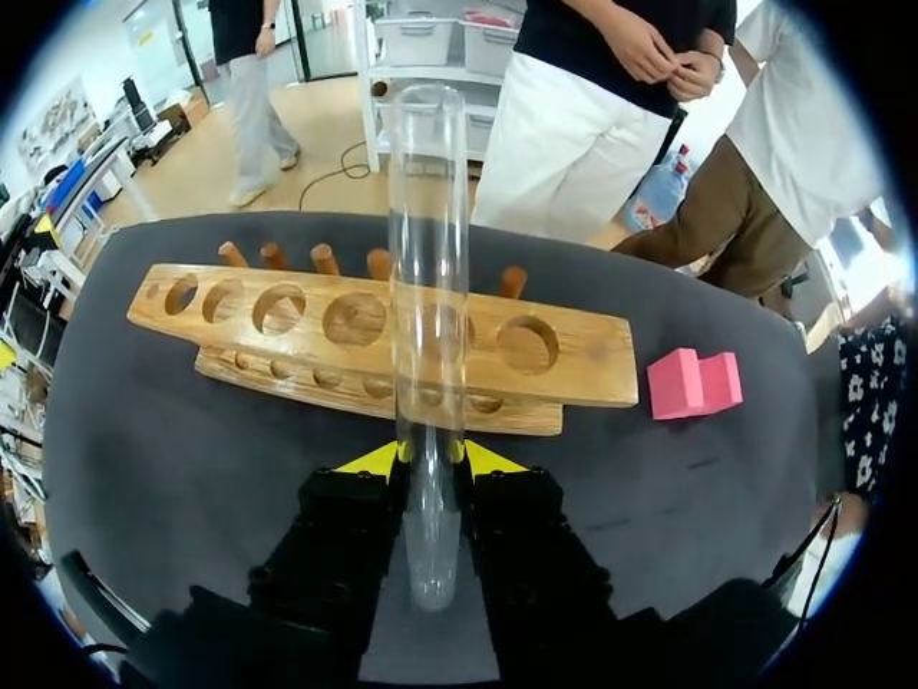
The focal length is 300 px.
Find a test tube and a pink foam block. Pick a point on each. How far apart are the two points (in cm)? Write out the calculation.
Test tube: at (428, 178), depth: about 7.7 cm
Pink foam block: at (690, 386), depth: about 14.5 cm
Offset in the image plane: about 18.2 cm
Depth offset = 14.5 - 7.7 = 6.8 cm
Distance = sqrt(offset in the image plane^2 + depth offset^2) = sqrt(18.2^2 + 6.8^2) = 19.4 cm
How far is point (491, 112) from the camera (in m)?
1.009
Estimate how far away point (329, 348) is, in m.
0.094
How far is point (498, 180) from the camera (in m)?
0.558
